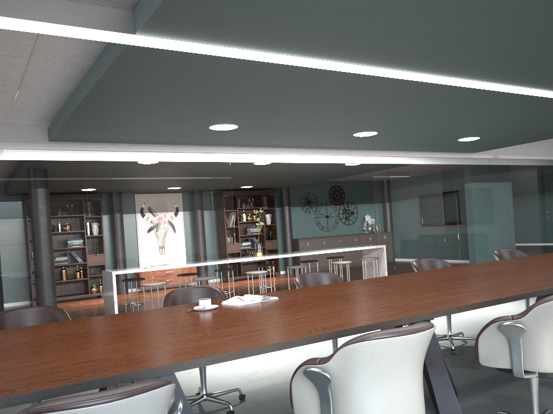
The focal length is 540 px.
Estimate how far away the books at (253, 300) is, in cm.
311.6
